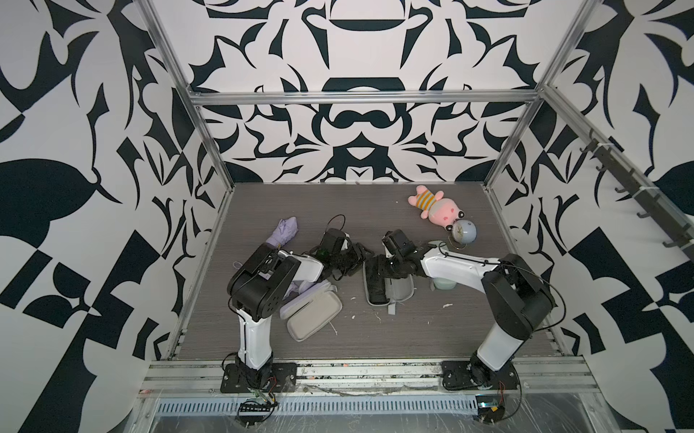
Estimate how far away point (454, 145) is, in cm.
113.7
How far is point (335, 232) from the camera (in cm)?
80.6
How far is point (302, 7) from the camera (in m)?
0.754
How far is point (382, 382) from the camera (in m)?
0.746
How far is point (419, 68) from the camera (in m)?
0.887
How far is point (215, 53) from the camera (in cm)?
84.9
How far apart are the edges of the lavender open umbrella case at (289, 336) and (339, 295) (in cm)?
19.1
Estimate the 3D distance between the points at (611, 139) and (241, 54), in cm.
106.0
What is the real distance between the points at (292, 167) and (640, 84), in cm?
108.3
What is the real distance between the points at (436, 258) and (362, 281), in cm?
35.2
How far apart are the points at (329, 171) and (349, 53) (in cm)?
49.4
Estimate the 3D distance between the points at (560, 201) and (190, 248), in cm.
123.6
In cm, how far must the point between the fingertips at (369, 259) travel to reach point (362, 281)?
8.3
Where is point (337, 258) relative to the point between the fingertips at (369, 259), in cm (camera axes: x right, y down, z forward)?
-10.7, -2.3, -12.1
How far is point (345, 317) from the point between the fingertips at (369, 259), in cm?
20.9
